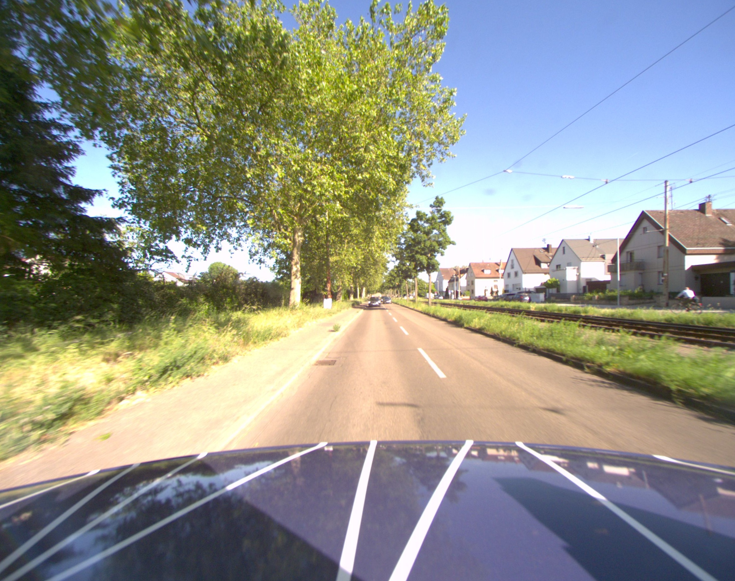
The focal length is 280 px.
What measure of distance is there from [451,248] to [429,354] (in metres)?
22.0

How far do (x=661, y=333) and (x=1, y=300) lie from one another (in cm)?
2236

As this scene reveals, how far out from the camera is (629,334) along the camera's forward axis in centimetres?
1158

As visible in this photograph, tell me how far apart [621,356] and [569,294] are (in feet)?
143

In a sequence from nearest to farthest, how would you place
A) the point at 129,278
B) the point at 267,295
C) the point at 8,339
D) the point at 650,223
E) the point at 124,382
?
1. the point at 124,382
2. the point at 8,339
3. the point at 129,278
4. the point at 267,295
5. the point at 650,223

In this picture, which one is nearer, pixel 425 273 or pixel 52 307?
pixel 52 307

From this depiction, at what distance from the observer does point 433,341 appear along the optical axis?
11000 millimetres

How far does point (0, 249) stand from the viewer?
7.79m

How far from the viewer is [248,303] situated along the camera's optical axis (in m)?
22.1

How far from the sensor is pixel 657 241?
3016 cm

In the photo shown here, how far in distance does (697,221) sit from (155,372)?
48291 millimetres

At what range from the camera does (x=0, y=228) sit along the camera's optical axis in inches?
290

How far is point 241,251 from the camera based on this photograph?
853 inches

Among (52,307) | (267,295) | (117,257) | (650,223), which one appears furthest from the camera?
(650,223)

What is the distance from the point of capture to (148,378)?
4274 mm

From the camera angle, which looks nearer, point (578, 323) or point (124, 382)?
point (124, 382)

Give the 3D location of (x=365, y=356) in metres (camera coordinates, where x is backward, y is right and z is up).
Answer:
(-7.85, -0.06, -1.86)

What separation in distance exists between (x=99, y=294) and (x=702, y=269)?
1747 inches

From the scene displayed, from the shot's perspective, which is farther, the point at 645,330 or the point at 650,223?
the point at 650,223

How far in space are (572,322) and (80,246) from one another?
23.4m

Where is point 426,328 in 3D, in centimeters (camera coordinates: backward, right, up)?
(-1552, 326, -212)

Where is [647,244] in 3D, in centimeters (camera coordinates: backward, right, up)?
(-3133, 3149, 518)

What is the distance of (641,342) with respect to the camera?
9420 millimetres
